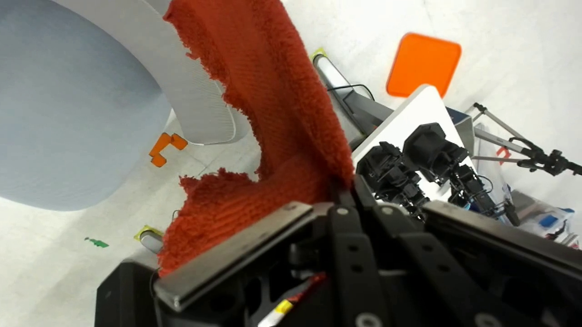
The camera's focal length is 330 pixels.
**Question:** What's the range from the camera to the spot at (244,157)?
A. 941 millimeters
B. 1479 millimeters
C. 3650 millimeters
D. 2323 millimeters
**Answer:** B

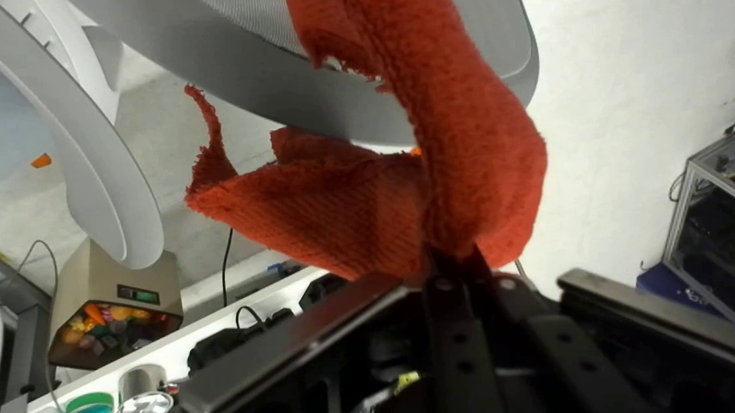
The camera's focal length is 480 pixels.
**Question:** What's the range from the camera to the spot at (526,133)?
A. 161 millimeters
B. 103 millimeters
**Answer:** A

